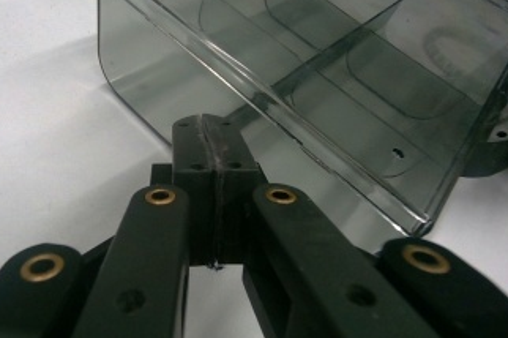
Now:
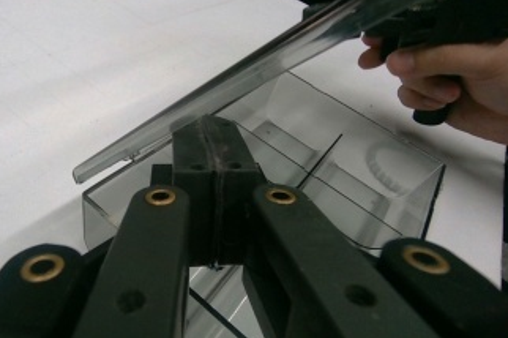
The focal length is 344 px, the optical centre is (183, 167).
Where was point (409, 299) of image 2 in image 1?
on the gripper
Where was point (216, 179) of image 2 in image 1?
on the gripper
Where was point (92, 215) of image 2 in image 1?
[109, 4]
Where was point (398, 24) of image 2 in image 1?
out of view
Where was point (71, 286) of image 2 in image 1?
on the gripper
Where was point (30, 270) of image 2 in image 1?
on the gripper
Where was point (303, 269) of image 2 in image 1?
on the gripper
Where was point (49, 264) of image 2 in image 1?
on the gripper
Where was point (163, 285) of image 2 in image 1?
on the gripper
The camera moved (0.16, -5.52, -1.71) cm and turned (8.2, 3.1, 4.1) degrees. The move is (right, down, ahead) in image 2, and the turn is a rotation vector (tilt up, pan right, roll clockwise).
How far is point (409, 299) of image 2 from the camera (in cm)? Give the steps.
Same point in image 1: it moves with the camera, so can't triangulate
Depth ~ 5.6 cm
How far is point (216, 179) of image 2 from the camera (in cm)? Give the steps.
Same point in image 1: it moves with the camera, so can't triangulate
Depth ~ 8.6 cm
